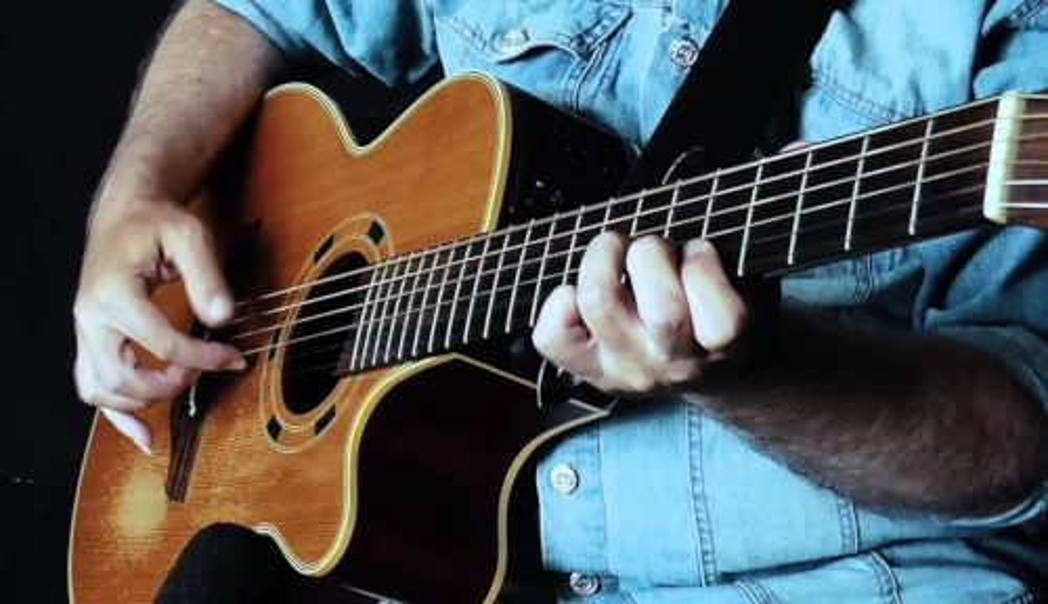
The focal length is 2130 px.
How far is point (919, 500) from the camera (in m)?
1.17
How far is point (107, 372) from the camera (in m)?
1.42
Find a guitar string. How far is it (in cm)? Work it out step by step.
Location: (535, 223)
Edges: (227, 324), (1044, 135)
Size in pixels = sqrt((1044 - 227)^2 + (324 - 135)^2) = 839 px
True size ≈ 49.7 cm
Distance from the camera = focal length * true size / size in pixels = 2130 * 49.7 / 839 = 126.2 cm
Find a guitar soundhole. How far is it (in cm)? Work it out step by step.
Location: (321, 334)
Edges: (294, 412), (348, 254)
Size in pixels = sqrt((348 - 294)^2 + (412 - 254)^2) = 167 px
True size ≈ 10.6 cm
Distance from the camera = focal length * true size / size in pixels = 2130 * 10.6 / 167 = 135.2 cm
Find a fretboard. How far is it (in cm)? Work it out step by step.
Location: (692, 208)
Edges: (353, 328), (988, 152)
Size in pixels = sqrt((988 - 353)^2 + (328 - 152)^2) = 659 px
True size ≈ 32.4 cm
Distance from the camera = focal length * true size / size in pixels = 2130 * 32.4 / 659 = 104.7 cm
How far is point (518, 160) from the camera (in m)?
1.27
